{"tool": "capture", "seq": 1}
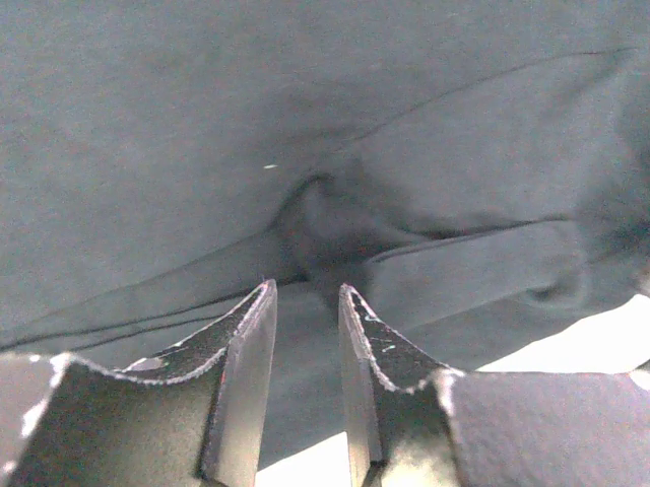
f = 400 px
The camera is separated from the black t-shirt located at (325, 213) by 0.205 meters.
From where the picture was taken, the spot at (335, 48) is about 0.188 meters away.
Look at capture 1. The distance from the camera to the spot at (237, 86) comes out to 0.177 meters.
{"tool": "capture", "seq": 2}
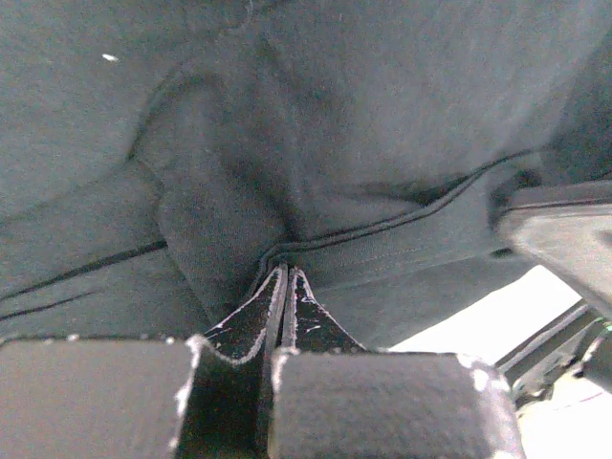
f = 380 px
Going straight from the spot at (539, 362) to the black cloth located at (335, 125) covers 0.268 meters.
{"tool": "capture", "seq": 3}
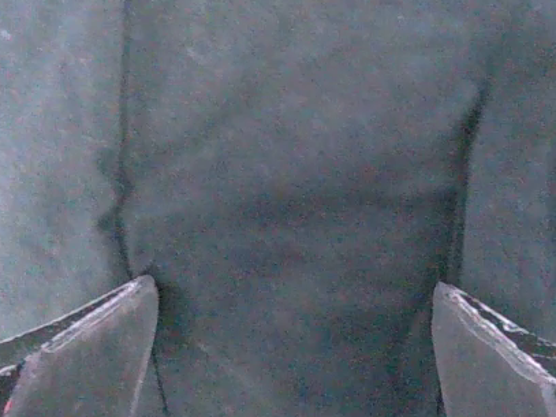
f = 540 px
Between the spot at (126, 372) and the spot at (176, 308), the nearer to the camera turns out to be the spot at (126, 372).
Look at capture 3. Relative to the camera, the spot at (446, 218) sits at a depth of 0.141 meters.
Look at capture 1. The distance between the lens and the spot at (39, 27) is 0.150 meters.
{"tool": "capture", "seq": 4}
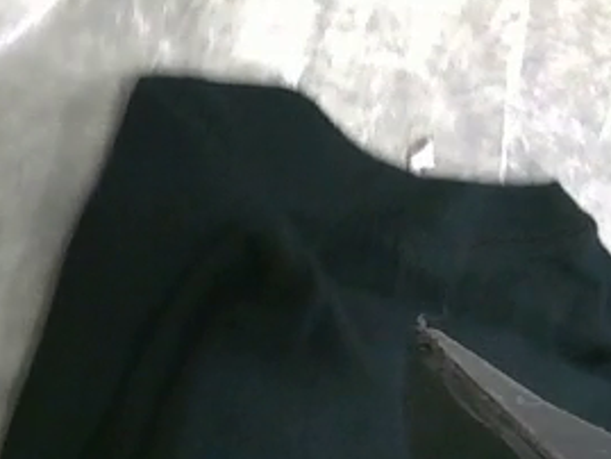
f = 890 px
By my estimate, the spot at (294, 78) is 0.234 meters from the camera.
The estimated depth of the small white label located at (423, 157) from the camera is 0.274 meters.
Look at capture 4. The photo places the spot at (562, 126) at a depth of 0.326 meters.
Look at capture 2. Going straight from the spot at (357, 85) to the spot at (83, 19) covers 0.081 meters.
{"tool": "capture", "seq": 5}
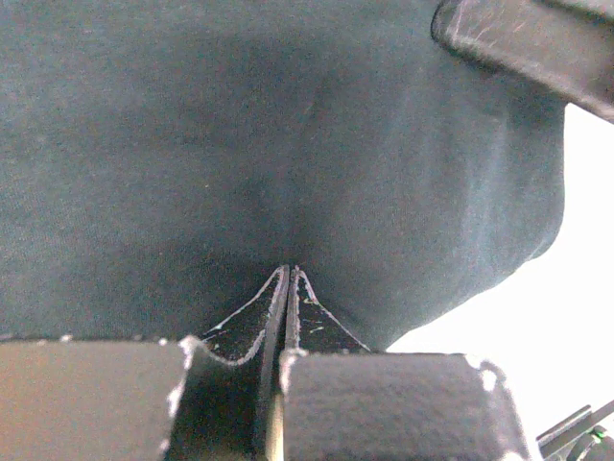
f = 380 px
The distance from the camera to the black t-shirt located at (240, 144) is 0.138 meters.
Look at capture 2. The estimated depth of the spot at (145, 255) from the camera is 0.123 meters.
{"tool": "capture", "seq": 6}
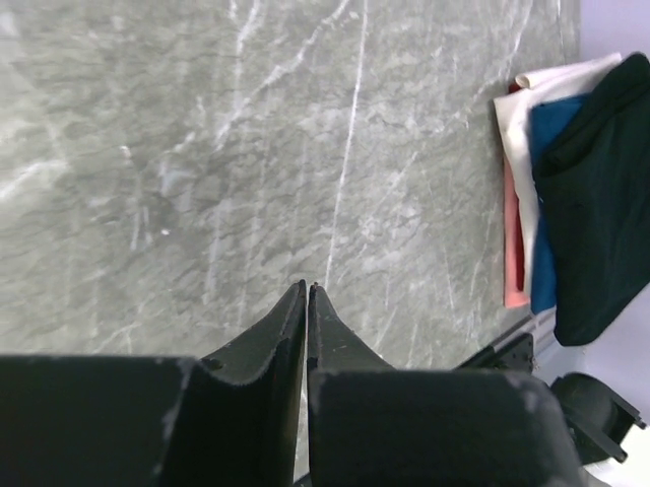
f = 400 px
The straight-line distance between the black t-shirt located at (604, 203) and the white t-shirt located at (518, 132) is 0.109 meters.
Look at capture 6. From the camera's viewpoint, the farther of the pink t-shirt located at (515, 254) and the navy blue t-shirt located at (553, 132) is the pink t-shirt.
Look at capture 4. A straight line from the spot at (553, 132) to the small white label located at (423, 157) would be 0.072 meters long.
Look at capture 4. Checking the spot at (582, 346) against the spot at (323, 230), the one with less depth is the spot at (323, 230).
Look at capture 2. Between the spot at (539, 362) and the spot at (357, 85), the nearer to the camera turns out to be the spot at (357, 85).
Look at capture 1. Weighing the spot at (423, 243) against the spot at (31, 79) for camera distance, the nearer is the spot at (31, 79).
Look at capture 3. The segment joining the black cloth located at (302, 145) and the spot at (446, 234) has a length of 0.045 meters.
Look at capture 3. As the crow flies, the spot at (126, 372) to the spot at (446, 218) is 0.090 meters.
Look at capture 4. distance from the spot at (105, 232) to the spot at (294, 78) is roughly 0.068 meters
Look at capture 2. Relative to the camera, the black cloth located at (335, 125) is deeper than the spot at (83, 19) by 0.039 meters.
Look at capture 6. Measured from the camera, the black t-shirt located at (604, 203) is 0.380 meters away.
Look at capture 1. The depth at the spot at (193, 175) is 0.180 meters.
